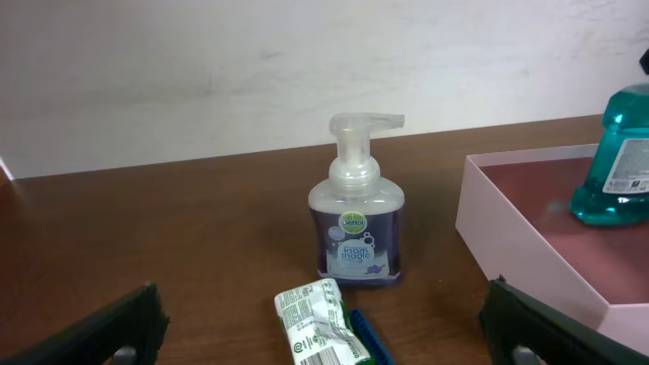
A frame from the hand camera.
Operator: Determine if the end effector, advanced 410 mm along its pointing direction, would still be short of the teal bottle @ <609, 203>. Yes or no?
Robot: no
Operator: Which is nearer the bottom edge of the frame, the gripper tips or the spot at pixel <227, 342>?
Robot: the spot at pixel <227, 342>
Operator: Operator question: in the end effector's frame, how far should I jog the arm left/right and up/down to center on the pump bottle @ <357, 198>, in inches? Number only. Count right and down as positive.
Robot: (1.0, 2.2)
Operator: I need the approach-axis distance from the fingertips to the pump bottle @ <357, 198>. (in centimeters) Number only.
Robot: 16.2
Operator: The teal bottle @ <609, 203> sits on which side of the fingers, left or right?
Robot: right
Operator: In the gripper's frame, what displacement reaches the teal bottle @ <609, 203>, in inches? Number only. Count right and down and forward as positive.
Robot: (10.9, 3.3, 8.1)
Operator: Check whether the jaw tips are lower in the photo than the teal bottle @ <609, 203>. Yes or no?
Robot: yes
